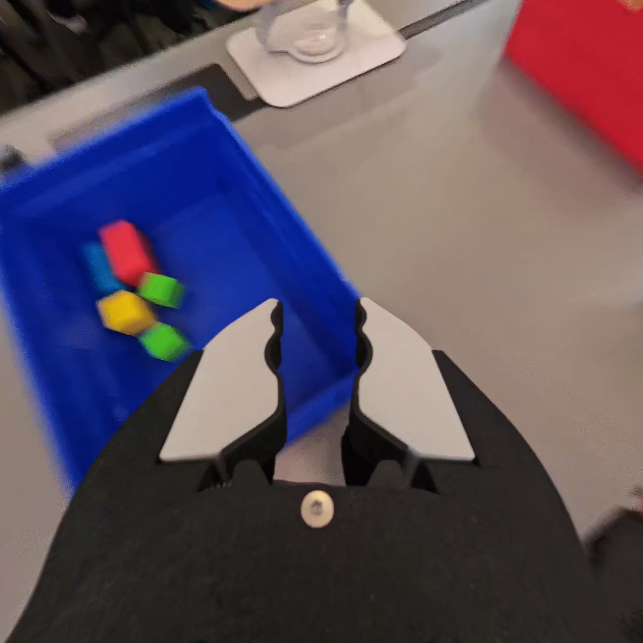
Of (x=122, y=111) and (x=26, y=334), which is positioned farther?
(x=122, y=111)

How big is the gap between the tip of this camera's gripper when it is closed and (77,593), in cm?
12.0

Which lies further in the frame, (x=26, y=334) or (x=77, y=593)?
(x=26, y=334)

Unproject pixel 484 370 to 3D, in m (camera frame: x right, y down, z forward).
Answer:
(0.162, 0.049, 0.269)

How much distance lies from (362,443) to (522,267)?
0.322 m

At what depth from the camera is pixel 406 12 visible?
0.417m

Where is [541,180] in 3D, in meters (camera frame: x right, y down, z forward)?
(0.268, -0.171, 0.328)

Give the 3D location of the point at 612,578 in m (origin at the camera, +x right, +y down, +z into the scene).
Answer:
(0.237, 0.209, 0.220)

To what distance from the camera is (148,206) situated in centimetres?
29.2

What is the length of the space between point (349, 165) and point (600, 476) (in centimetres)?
40.9

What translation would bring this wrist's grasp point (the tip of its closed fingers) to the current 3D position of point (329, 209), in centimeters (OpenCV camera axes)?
(1.1, -12.5, 18.1)

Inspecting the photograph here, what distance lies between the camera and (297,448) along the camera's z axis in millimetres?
255

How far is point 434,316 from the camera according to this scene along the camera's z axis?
0.285 m

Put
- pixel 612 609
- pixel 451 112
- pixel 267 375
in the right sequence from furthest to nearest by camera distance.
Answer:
pixel 451 112
pixel 612 609
pixel 267 375

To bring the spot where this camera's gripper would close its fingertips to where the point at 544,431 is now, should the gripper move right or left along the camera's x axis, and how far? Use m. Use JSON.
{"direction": "right", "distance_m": 0.209}

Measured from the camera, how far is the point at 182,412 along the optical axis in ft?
0.233

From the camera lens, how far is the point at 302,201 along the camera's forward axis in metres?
0.328

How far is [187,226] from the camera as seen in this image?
319 millimetres

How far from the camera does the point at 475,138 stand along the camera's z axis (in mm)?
349

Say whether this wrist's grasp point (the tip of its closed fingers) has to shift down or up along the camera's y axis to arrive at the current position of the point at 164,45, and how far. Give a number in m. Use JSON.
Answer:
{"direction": "up", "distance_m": 1.401}

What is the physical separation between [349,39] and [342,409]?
1.709 feet

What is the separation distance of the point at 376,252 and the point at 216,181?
0.204 meters

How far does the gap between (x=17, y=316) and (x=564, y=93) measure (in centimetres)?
61.7

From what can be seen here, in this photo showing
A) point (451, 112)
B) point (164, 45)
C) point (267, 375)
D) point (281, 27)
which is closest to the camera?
point (267, 375)

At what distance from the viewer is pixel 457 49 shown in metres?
0.393

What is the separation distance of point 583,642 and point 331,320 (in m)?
0.236

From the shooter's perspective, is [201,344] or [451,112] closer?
[201,344]
